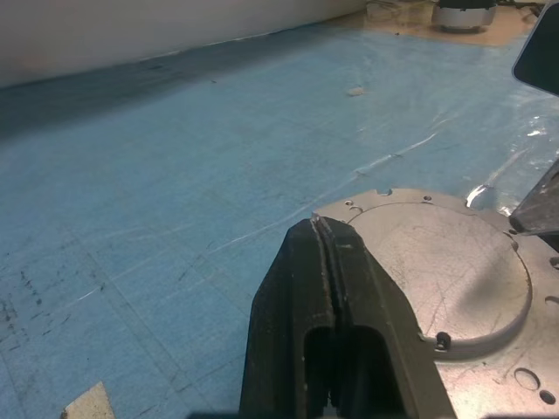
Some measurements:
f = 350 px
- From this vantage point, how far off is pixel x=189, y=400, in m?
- 0.114 meters, roughly.
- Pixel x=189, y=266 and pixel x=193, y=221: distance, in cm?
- Straight line: 3.6 centimeters.
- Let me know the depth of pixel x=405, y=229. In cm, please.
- Pixel x=405, y=229 sits about 12.0 centimeters away.
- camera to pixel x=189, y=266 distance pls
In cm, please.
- Pixel x=189, y=266 sits about 16.4 centimeters away.
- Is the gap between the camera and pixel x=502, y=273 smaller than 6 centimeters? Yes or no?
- no
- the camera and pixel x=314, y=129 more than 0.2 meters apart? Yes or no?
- yes
